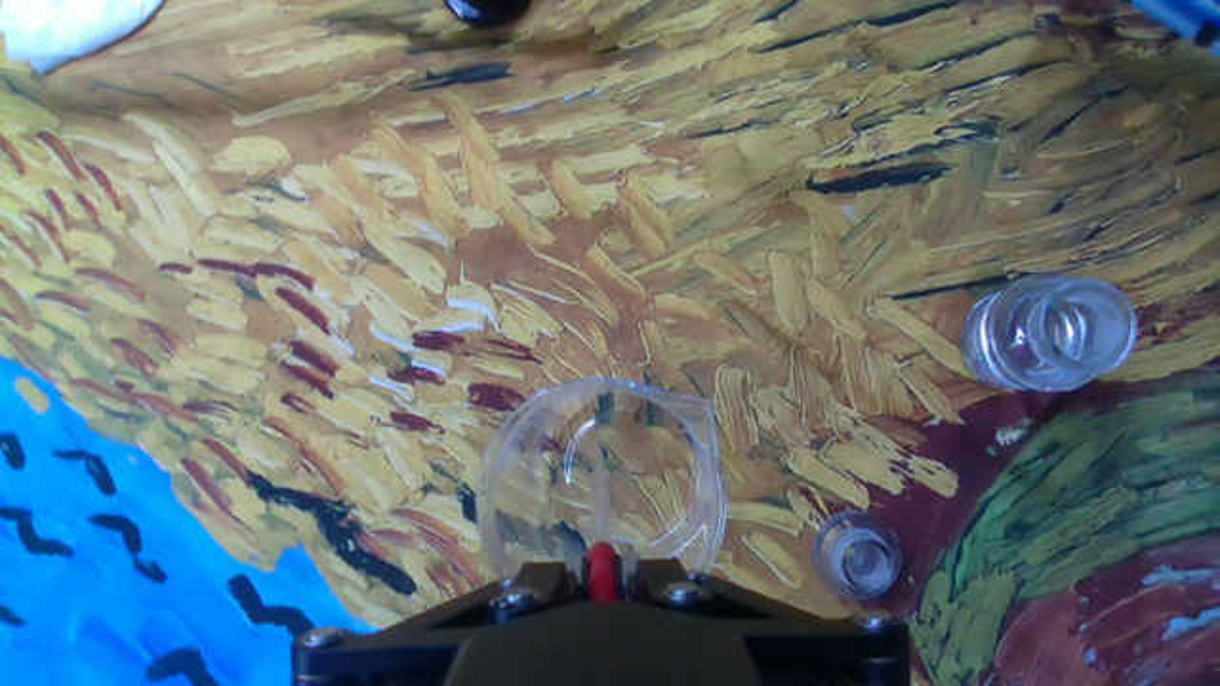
Q1. How far from the camera would you say the small vial at 858,553 is? Measure in centimeters.
A1. 38.4cm

Q2. Please work out how wide the small vial at 858,553 is. Measure in centimeters.
A2. 3.7cm

Q3. Sanity check: how long is the smaller bottle at 1049,336 really? Measure in centimeters.
A3. 6.9cm

Q4. Is the smaller bottle at 1049,336's width bigger than 3cm? Answer yes or no.
A4. yes

